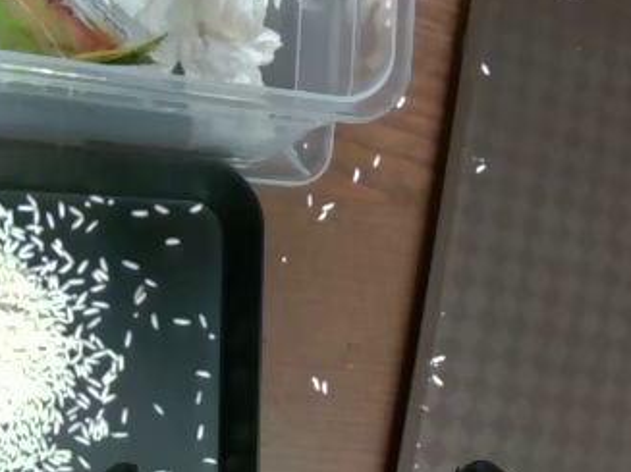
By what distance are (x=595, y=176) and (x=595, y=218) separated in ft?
0.08

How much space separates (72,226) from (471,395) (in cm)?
20.8

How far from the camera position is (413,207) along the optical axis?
1.048ft

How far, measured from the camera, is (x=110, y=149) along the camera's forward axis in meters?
0.27

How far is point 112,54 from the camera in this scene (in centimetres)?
21.7

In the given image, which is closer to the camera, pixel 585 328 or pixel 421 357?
pixel 421 357

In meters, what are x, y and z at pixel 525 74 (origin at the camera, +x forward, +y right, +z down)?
(0.344, 0.112, -0.086)

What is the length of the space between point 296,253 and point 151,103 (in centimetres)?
12.6

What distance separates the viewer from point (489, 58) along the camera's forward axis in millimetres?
338

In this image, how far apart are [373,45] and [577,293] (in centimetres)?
19.7

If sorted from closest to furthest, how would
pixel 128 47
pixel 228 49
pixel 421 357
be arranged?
pixel 128 47, pixel 228 49, pixel 421 357

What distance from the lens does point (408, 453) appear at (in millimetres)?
301

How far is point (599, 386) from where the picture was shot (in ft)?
1.11

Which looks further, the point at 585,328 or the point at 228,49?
the point at 585,328

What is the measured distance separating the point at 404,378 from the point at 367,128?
12.6 cm

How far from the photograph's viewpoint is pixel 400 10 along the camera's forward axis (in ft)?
0.69

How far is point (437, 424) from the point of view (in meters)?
0.31

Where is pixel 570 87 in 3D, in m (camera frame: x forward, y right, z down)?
(0.352, 0.139, -0.081)

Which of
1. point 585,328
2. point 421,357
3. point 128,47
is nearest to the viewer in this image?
point 128,47

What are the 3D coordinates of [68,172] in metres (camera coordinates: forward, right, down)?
(0.266, -0.105, -0.027)

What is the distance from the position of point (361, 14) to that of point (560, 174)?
16.7 centimetres

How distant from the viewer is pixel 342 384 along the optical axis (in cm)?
29.8

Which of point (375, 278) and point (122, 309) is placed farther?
point (375, 278)
